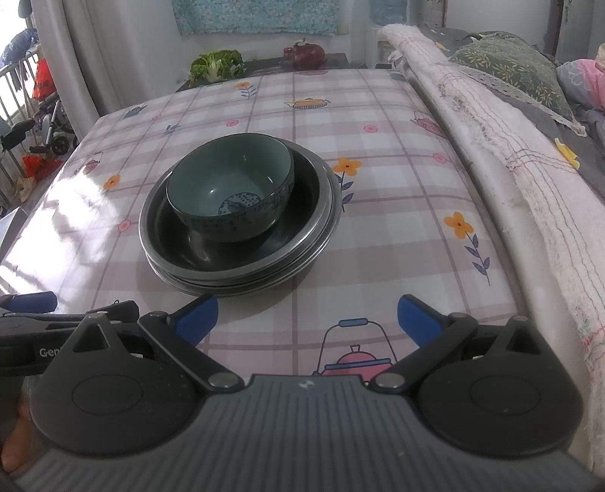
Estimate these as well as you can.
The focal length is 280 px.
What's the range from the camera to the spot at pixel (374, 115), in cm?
Roughly 41.6 centimeters from the viewpoint.
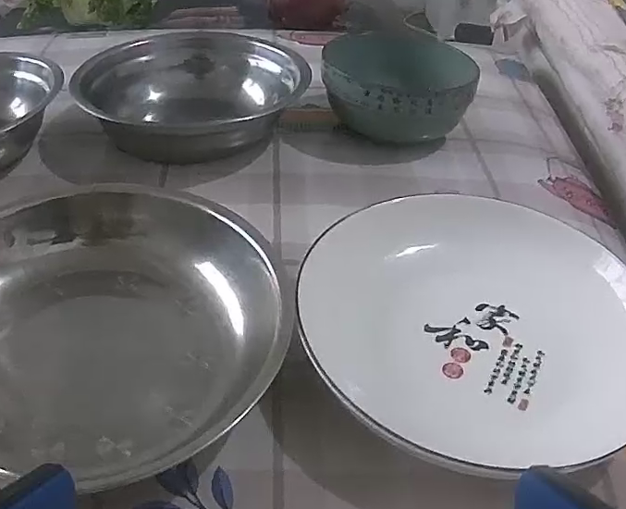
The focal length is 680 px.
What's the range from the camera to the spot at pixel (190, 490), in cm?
Roughly 26.8 centimeters from the viewpoint.
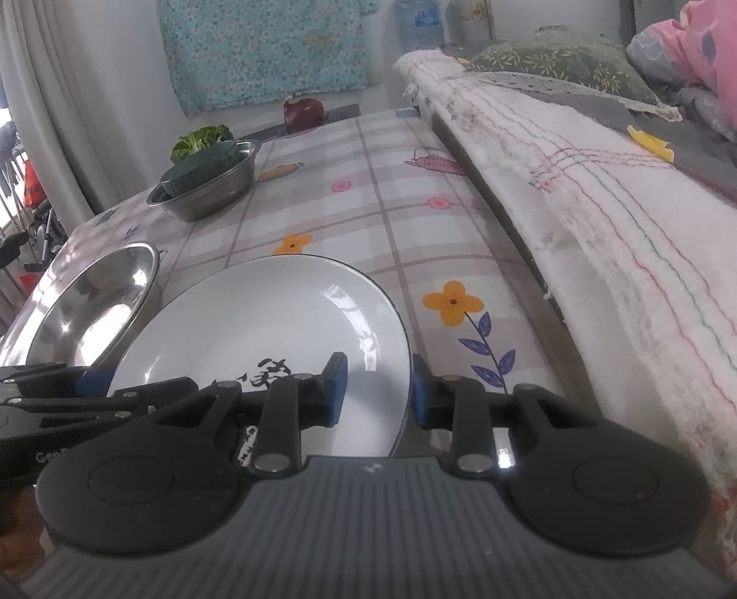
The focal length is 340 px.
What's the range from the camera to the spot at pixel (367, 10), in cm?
Roughly 157.4 centimeters from the viewpoint.
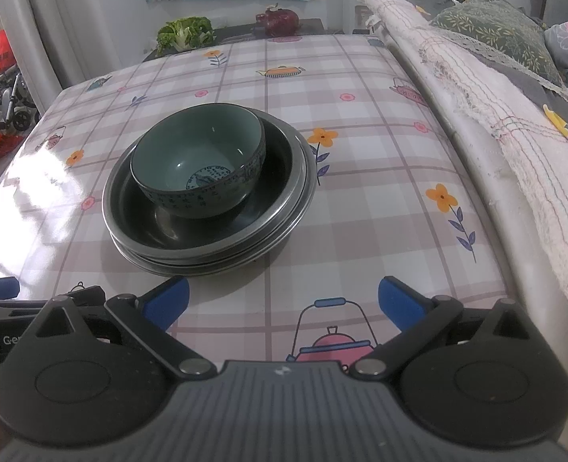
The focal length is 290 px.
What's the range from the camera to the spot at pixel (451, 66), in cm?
Roughly 33.7 centimeters from the viewpoint.
